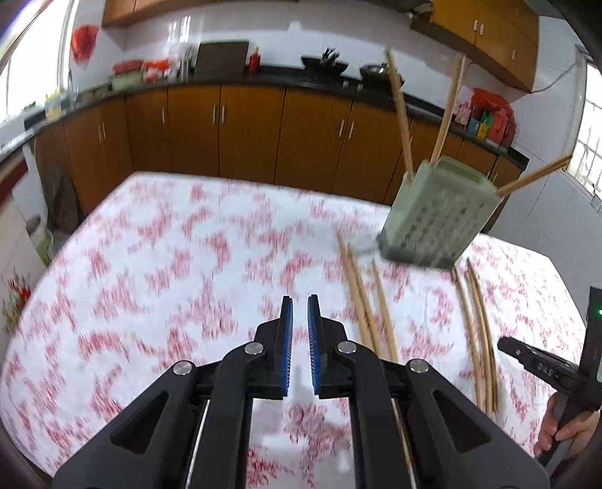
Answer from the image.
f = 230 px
d_depth(the spot at pixel <142, 130>, the spot at pixel <216, 283>): 947 millimeters
the spot at pixel <324, 127> camera range: 1208 millimeters
dist the spot at pixel <332, 331> to the spot at pixel <324, 127>: 1329 millimeters
closer to camera (the spot at pixel <332, 331> vs the spot at pixel <493, 196>): the spot at pixel <332, 331>
lens-to-spot at pixel <149, 74> distance: 1171 millimeters
line length the spot at pixel <149, 74> to the spot at pixel <345, 112>: 1585 millimeters
